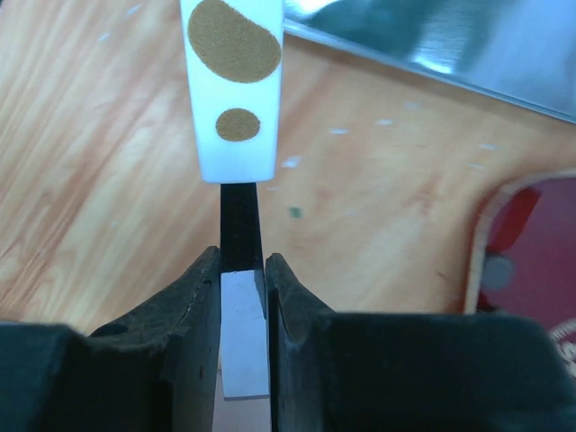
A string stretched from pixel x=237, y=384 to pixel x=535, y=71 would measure 186 mm.
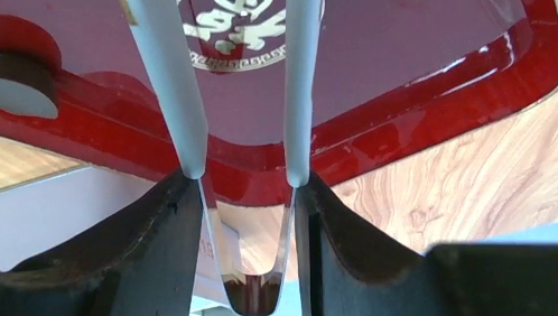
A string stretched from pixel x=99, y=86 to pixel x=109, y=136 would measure 27 mm.
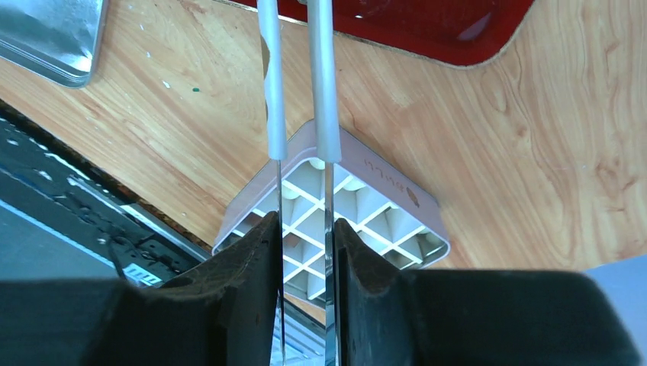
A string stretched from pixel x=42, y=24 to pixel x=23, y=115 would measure 112 mm.
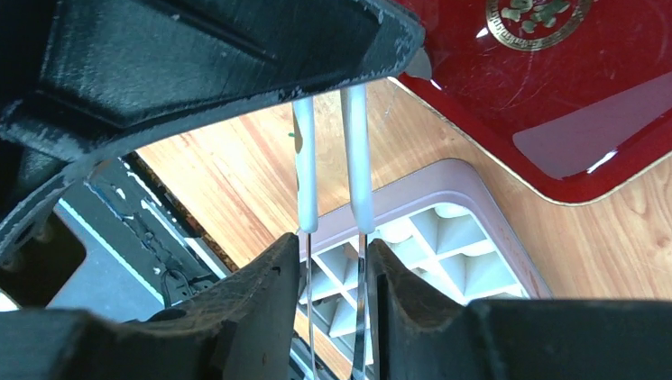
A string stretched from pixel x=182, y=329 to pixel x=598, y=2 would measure 258 mm.
